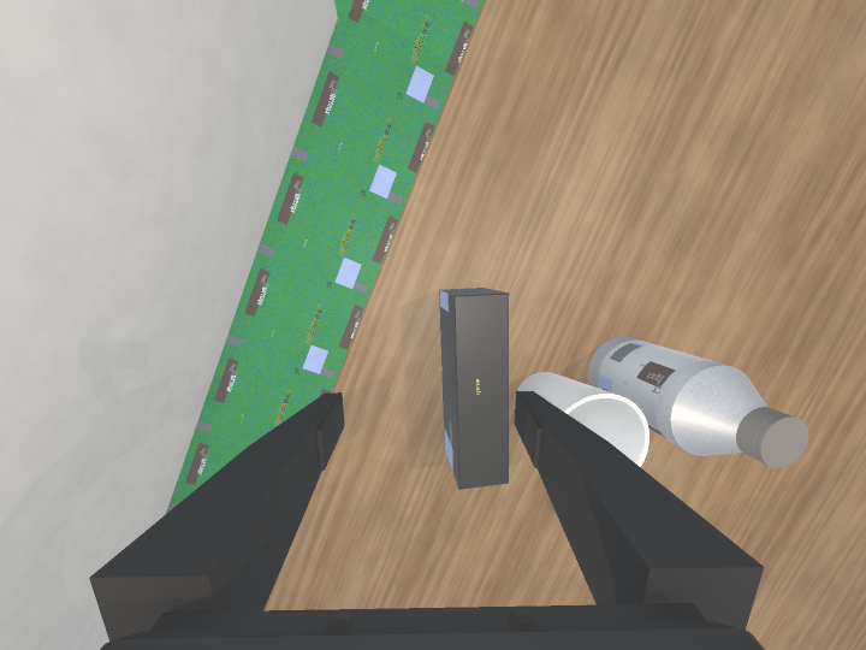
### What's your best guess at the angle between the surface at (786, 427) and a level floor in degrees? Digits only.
0

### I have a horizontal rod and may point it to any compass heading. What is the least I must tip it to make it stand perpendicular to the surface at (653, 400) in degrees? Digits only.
0

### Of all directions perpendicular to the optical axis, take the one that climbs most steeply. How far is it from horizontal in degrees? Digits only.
13

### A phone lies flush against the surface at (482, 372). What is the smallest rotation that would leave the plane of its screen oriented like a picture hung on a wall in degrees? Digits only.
90

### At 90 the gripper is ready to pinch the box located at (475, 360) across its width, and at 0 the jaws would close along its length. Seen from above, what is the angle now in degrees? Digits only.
88

